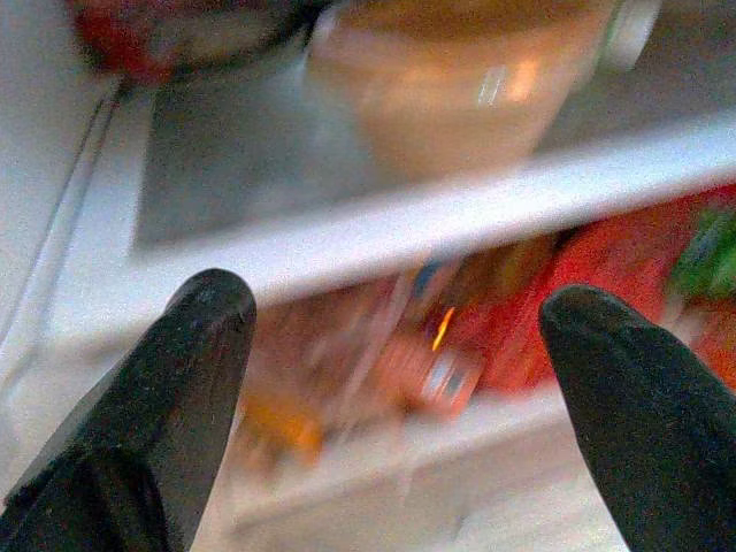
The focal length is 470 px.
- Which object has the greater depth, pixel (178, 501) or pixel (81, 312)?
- pixel (81, 312)
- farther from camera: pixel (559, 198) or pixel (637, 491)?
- pixel (559, 198)
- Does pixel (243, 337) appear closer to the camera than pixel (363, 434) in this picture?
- yes
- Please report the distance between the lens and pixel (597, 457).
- 3.2in
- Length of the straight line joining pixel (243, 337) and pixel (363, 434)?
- 11.4in
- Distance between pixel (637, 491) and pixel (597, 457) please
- 0.4in
